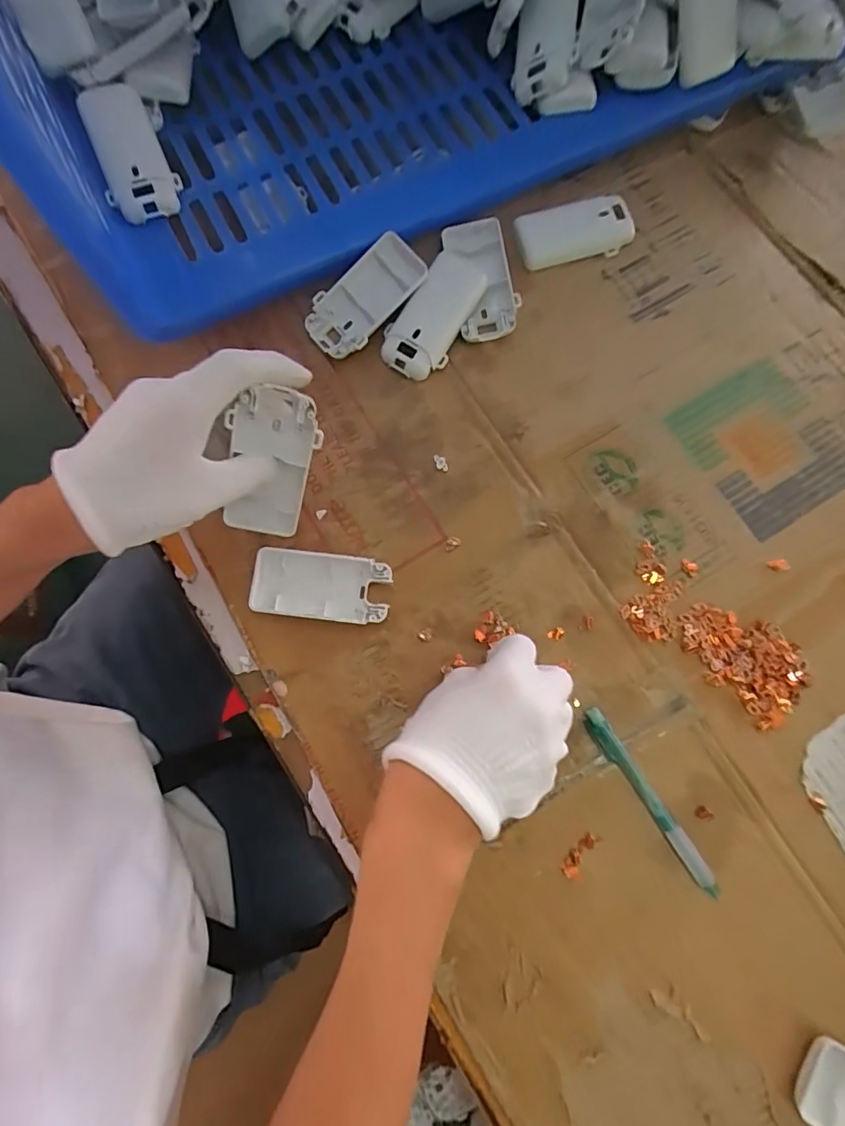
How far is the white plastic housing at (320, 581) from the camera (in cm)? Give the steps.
Edges: (253, 568), (392, 584)
Actual size across the view ≈ 9.8 cm
Apparent size = √((392 − 253)² + (584 − 568)²) = 140 px
Focal length ≈ 510 px
Distance from the camera = focal length × actual size ÷ apparent size = 510 × 9.8 ÷ 140 = 35.7 cm
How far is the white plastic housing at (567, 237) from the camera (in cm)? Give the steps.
Edges: (517, 246), (632, 219)
Actual size across the view ≈ 9.7 cm
Apparent size = √((632 − 517)² + (246 − 219)²) = 118 px
Distance from the camera = focal length × actual size ÷ apparent size = 510 × 9.7 ÷ 118 = 41.9 cm
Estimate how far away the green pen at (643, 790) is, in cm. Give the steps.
Edges: (586, 710), (715, 897)
Actual size across the view ≈ 14.5 cm
Apparent size = √((715 − 586)² + (897 − 710)²) = 227 px
Distance from the camera = focal length × actual size ÷ apparent size = 510 × 14.5 ÷ 227 = 32.6 cm
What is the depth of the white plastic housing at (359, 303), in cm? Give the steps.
Edges: (316, 345), (412, 250)
Actual size across the view ≈ 10.4 cm
Apparent size = √((412 − 316)² + (345 − 250)²) = 135 px
Distance from the camera = focal length × actual size ÷ apparent size = 510 × 10.4 ÷ 135 = 39.3 cm
